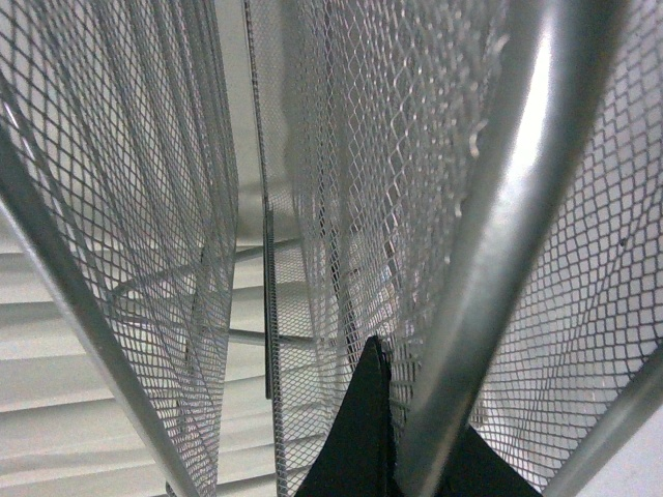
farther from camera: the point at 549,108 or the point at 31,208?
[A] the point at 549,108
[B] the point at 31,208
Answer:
B
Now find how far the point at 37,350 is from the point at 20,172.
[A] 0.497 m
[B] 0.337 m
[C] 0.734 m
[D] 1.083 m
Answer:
A
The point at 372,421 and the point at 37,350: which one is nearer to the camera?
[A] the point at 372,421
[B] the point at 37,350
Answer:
A
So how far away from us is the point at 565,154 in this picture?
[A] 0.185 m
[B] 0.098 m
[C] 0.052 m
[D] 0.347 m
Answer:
C
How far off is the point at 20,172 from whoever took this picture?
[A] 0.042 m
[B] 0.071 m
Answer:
B
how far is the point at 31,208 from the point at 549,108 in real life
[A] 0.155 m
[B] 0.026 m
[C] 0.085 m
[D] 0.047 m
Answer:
C
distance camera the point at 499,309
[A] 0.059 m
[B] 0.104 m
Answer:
A
